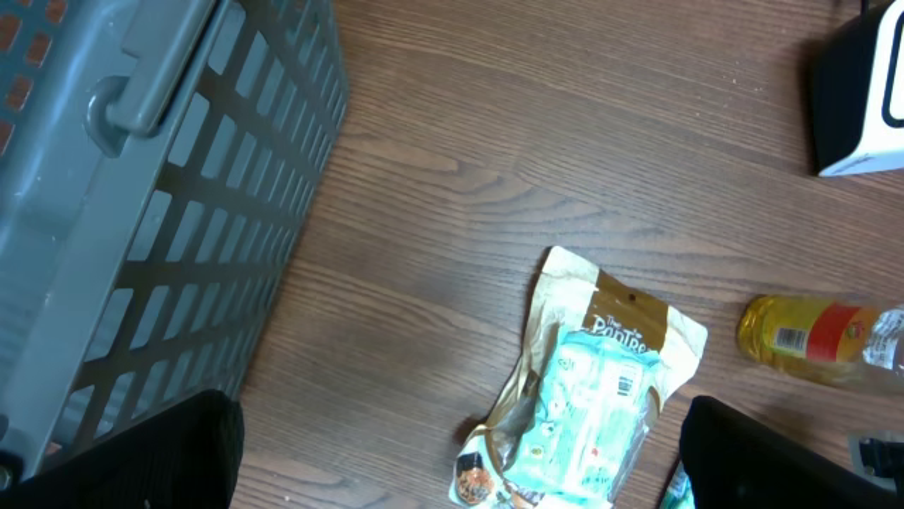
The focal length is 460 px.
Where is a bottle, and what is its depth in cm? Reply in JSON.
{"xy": [827, 340], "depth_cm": 31.2}
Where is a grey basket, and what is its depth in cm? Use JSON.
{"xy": [187, 164], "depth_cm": 17.4}
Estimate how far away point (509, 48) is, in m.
0.41
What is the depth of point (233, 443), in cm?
9.7
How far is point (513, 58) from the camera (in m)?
0.41
